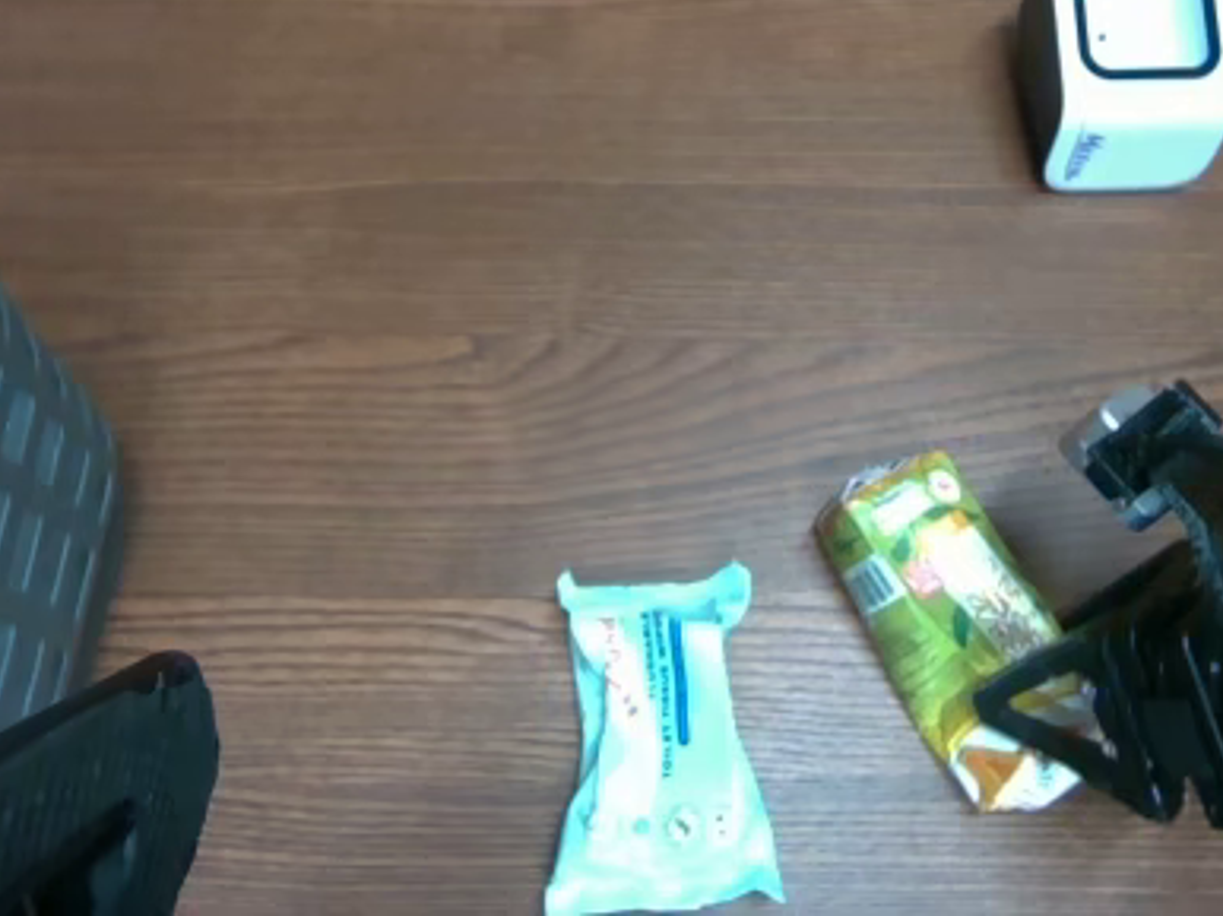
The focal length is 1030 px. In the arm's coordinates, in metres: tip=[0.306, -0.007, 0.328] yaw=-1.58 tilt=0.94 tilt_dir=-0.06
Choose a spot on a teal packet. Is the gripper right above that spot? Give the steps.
Teal packet: pixel (663, 851)
Spot straight below the gripper: (663, 838)
Error right in the picture ~ 0.000 m
Error up in the picture ~ -0.004 m
Picture right, in the arm's axes = (cos(yaw), sin(yaw)) = (cos(-1.58), sin(-1.58)) = (-0.009, -1.000)
Picture up, in the arm's axes = (-sin(yaw), cos(yaw)) = (1.000, -0.009)
Move = error right * picture right + error up * picture up = 0.000 * (-0.009, -1.000) + (-0.004) * (1.000, -0.009) = (-0.004, 0.000) m
Target = tip + move = (0.306, -0.007) + (-0.004, 0.000) = (0.302, -0.007) m
Distance to move = sqrt((-0.004)**2 + 0.000**2) = 0.004 m
Lined up (within 0.02 m)? 0.004 < 0.02, so yes
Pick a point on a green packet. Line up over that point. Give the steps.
Green packet: pixel (955, 613)
Spot straight below the gripper: (663, 838)
Error right in the picture ~ 0.108 m
Error up in the picture ~ 0.080 m
Picture right, in the arm's axes = (cos(yaw), sin(yaw)) = (cos(-1.58), sin(-1.58)) = (-0.009, -1.000)
Picture up, in the arm's axes = (-sin(yaw), cos(yaw)) = (1.000, -0.009)
Move = error right * picture right + error up * picture up = 0.108 * (-0.009, -1.000) + 0.080 * (1.000, -0.009) = (0.079, -0.109) m
Target = tip + move = (0.306, -0.007) + (0.079, -0.109) = (0.385, -0.116) m
Distance to move = sqrt(0.079**2 + (-0.109)**2) = 0.135 m
Lined up before moving (within 0.02 m)? 0.135 >= 0.02, so no
